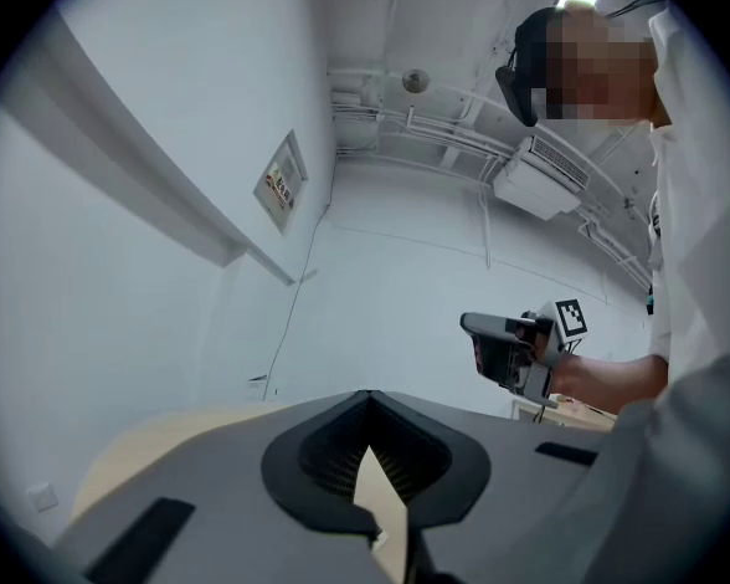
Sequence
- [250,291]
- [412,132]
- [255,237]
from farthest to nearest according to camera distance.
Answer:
[412,132] > [250,291] > [255,237]

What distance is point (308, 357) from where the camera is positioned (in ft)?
4.874

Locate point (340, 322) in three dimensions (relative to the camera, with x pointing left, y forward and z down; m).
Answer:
(0.206, 1.564, 0.258)

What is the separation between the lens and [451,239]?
179.0 cm

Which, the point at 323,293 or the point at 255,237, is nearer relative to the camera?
the point at 255,237

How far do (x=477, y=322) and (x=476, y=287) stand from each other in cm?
171.6

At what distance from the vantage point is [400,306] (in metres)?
1.614

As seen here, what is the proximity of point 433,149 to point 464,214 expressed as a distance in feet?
2.873

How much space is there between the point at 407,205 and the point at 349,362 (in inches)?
65.03

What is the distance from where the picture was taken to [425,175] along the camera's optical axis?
1.956m

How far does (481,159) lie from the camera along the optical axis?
5.845 ft

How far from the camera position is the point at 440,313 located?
1610mm

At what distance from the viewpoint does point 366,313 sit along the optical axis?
5.212ft

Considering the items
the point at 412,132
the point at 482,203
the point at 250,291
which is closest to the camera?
the point at 250,291

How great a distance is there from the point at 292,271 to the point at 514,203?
254.6 cm

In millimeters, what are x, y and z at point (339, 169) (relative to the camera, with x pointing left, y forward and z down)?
(297, 1953, -1424)

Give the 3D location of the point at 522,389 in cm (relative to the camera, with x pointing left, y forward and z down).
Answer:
(-22.9, 20.5, 14.2)

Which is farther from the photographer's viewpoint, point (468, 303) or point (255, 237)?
point (468, 303)

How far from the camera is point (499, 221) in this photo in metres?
1.877

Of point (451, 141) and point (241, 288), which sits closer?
point (241, 288)

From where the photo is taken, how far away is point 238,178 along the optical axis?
0.656m

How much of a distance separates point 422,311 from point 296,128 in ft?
5.540

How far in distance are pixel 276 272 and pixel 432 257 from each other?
138.5cm
